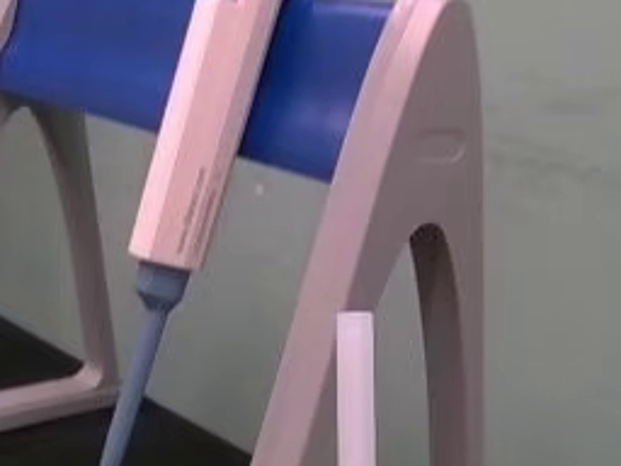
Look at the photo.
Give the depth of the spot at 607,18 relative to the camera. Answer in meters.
0.68 meters

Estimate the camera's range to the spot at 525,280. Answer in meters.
0.74 meters

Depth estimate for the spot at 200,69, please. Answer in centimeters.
35 centimeters

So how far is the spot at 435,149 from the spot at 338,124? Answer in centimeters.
4 centimeters

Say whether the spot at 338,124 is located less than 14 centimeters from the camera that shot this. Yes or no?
No

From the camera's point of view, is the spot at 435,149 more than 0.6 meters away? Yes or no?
No

